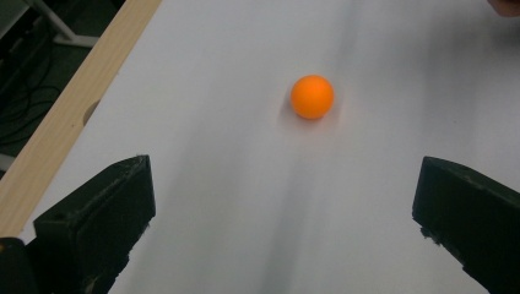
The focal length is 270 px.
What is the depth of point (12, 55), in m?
1.550
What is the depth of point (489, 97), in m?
0.242
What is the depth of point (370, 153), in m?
0.238
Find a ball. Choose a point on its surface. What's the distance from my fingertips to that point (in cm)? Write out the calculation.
Where the fingertips would meet: pixel (282, 164), depth ≈ 11.4 cm
Ball: pixel (312, 96), depth ≈ 23.4 cm
Forward = object depth − fingertip depth = 23.4 − 11.4 = 12.0 cm
Right of the fingertips ≈ 3.6 cm
Down from the fingertips ≈ -5.2 cm
Straight-line distance = √(forward² + right² + down²) = √(12.0² + 3.6² + (-5.2)²) = 13.6 cm
